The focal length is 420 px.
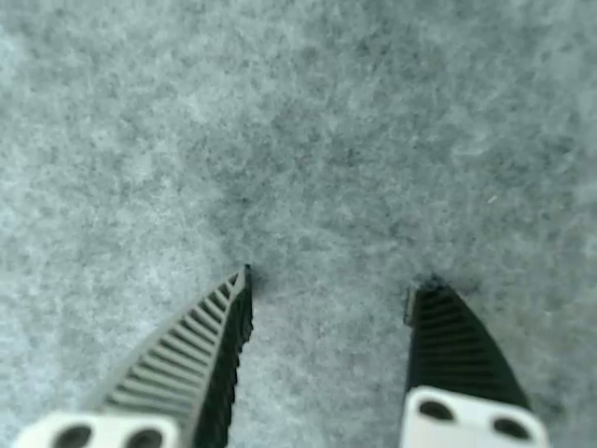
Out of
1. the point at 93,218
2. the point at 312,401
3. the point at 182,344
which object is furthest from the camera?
the point at 312,401

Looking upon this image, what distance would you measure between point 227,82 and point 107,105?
29 millimetres

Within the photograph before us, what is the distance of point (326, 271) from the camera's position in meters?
0.116

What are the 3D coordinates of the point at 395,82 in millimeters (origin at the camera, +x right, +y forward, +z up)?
(26, 103, 33)

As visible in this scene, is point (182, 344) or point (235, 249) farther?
point (235, 249)

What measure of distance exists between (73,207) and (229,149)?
0.137 feet

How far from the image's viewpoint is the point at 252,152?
106mm

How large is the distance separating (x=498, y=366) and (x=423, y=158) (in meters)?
0.051

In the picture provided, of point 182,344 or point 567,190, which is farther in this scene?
point 567,190

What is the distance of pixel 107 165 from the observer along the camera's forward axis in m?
0.105

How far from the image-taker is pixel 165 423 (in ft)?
0.223

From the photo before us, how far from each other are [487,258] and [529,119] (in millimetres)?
37

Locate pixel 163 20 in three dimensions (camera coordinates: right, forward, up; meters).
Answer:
(-0.028, 0.097, 0.045)

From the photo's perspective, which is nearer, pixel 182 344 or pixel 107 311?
pixel 182 344

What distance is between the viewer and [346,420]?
133 millimetres

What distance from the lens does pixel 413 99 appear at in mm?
104

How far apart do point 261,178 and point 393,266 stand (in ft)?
0.142

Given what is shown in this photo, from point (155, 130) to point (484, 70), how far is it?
0.081m

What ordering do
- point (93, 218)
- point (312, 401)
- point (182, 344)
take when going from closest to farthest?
point (182, 344) < point (93, 218) < point (312, 401)

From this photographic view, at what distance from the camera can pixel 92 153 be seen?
0.104 meters

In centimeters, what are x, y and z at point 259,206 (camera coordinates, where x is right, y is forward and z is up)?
(-0.7, 11.0, 0.3)

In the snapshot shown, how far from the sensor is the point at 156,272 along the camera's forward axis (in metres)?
0.114

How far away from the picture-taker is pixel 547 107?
0.344 feet
